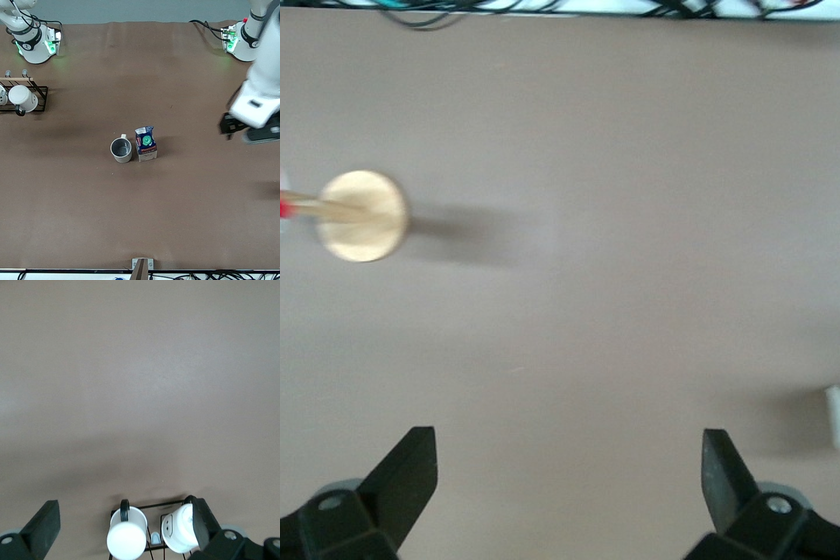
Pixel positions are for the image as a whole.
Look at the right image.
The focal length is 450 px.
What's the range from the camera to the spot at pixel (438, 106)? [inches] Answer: 24.0
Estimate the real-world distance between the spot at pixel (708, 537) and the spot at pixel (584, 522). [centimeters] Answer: 55.9
